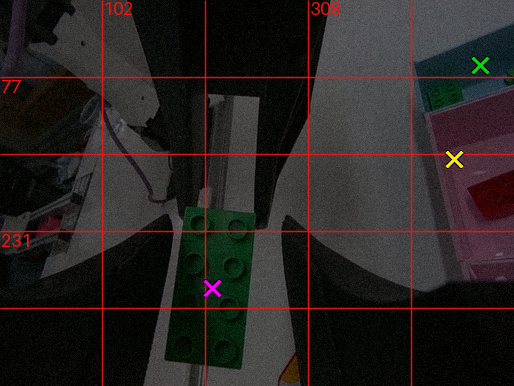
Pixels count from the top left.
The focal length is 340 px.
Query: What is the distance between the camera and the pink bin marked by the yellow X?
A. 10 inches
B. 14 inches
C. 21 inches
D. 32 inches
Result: B
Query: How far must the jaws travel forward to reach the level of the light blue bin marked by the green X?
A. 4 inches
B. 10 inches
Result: B
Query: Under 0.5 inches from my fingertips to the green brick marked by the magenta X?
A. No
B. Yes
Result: A
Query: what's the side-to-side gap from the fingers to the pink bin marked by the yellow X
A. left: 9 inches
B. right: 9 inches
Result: B
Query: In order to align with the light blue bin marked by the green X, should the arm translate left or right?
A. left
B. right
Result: B
